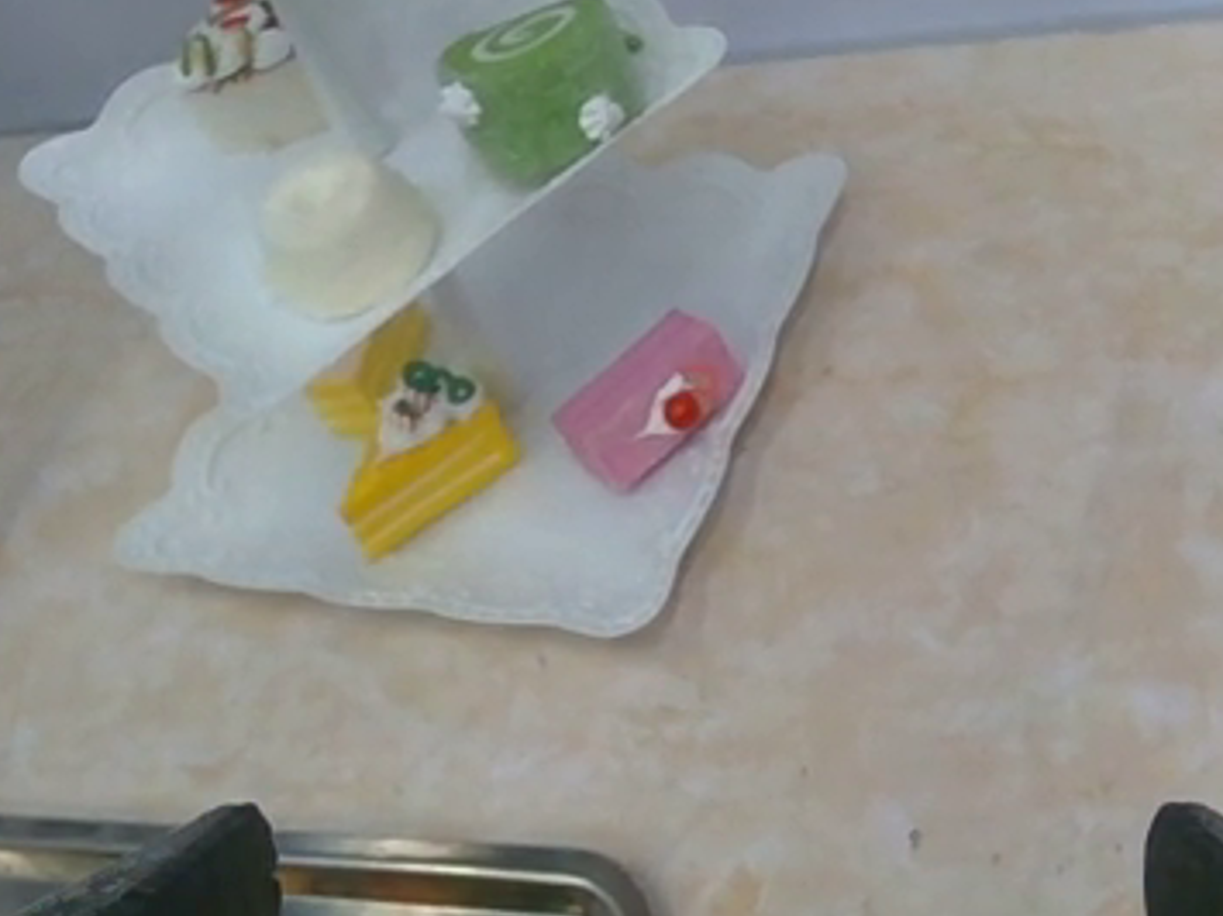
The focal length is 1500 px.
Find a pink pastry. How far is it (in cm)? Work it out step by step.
Position in the image: (659, 394)
Endpoints: (584, 459), (720, 338)
Size in the image = sqrt((720 - 584)^2 + (459 - 338)^2) = 182 px
Actual size ≈ 6.7 cm
Distance from the camera = focal length * actual size / size in the image = 1500 * 6.7 / 182 = 55.2 cm
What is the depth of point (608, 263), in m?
0.636
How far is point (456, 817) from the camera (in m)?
0.506
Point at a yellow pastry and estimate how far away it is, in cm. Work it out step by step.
Position in the image: (439, 449)
Endpoints: (346, 495), (491, 396)
Size in the image = sqrt((491 - 346)^2 + (495 - 396)^2) = 176 px
Actual size ≈ 6.6 cm
Distance from the camera = focal length * actual size / size in the image = 1500 * 6.6 / 176 = 56.2 cm
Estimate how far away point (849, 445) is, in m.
0.555
